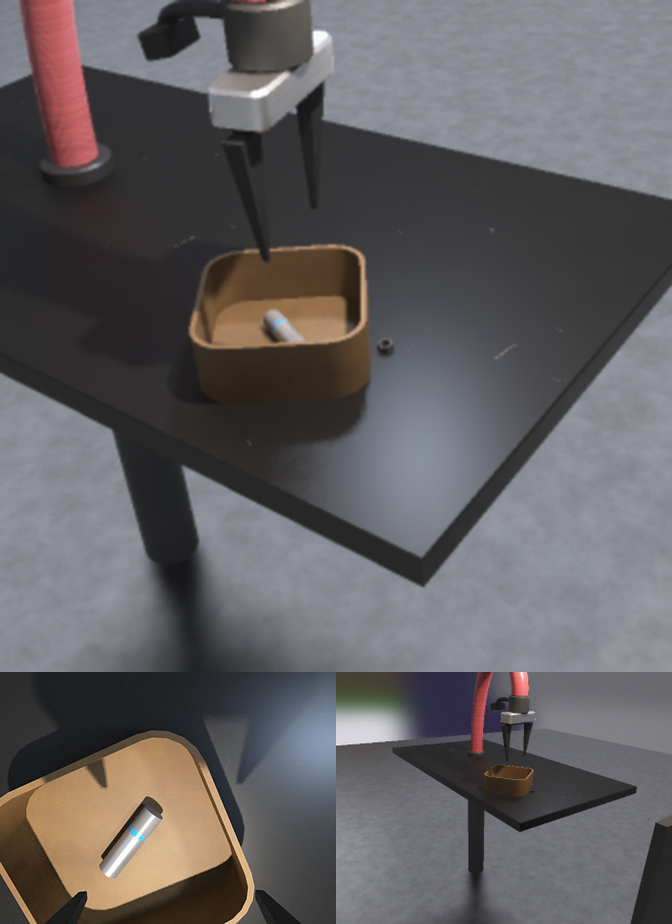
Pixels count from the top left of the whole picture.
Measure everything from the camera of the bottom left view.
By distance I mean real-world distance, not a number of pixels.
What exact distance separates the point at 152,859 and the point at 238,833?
7.8 cm

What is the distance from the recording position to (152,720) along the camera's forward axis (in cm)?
24.9

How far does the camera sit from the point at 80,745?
0.25 m

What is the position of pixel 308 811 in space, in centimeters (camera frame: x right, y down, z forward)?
(12.0, 1.1, 26.4)

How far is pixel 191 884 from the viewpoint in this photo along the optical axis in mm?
275

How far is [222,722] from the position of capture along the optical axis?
249 millimetres

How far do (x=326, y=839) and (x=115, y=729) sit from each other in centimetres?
20.2

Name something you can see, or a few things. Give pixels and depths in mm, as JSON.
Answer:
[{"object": "bin", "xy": [97, 813], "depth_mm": 262}, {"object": "battery", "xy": [130, 841], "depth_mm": 248}]

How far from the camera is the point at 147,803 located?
0.853ft

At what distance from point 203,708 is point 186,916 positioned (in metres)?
0.17

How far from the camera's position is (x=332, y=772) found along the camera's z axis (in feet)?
0.84

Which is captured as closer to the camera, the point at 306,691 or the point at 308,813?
the point at 306,691

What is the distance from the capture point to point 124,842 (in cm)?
24.9

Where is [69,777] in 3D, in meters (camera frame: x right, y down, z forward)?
(-0.081, -0.017, 0.256)

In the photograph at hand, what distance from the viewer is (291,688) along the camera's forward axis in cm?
24.4

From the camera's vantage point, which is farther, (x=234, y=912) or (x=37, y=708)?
(x=37, y=708)

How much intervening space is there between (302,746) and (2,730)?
0.799 feet

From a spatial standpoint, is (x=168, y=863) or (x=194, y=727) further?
(x=168, y=863)
